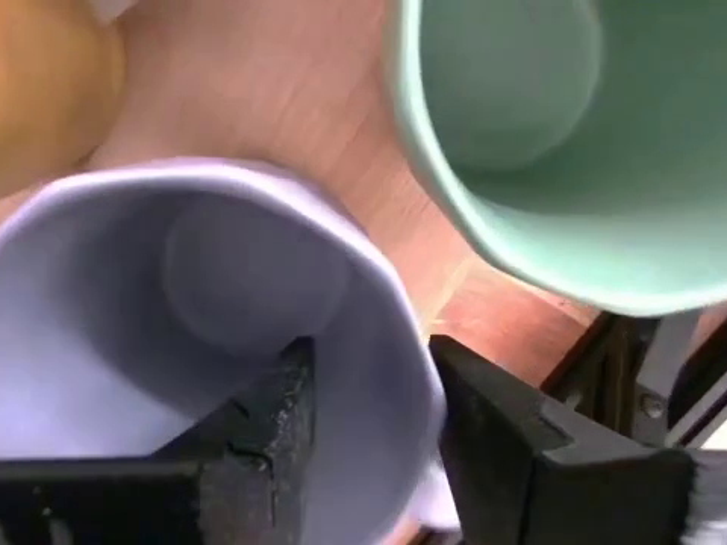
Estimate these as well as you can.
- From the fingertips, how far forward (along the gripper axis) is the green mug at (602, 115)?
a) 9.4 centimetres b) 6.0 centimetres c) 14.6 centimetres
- b)
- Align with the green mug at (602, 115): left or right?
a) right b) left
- a)
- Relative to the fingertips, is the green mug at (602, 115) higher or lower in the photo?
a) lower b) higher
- b)
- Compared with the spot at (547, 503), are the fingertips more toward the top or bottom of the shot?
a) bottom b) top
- b)
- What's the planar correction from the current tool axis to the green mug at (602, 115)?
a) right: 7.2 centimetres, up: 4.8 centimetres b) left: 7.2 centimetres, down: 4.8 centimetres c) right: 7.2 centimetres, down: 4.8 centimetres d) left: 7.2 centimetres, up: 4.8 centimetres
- a)
